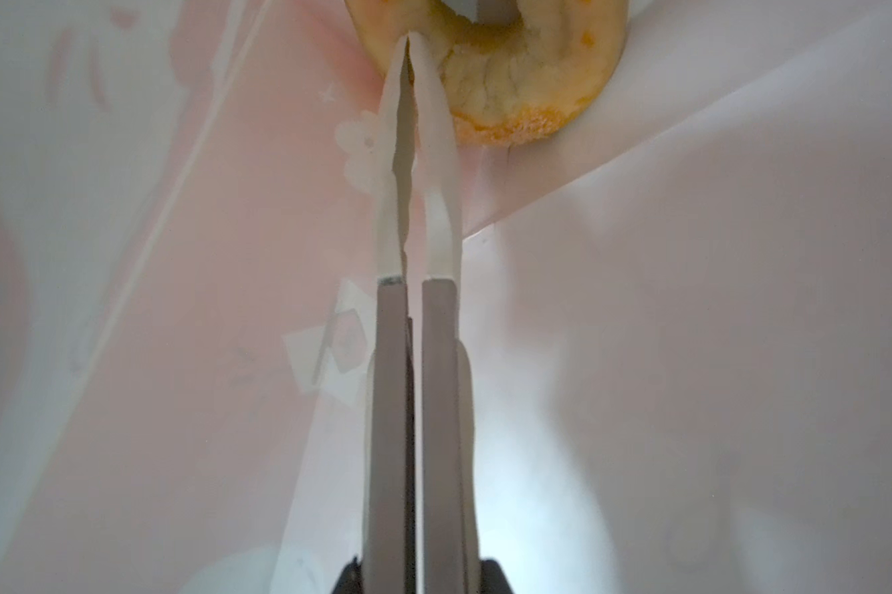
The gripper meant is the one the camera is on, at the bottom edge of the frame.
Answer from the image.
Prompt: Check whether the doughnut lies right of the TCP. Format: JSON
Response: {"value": true}

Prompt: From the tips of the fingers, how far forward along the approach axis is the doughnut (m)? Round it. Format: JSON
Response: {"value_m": 0.10}

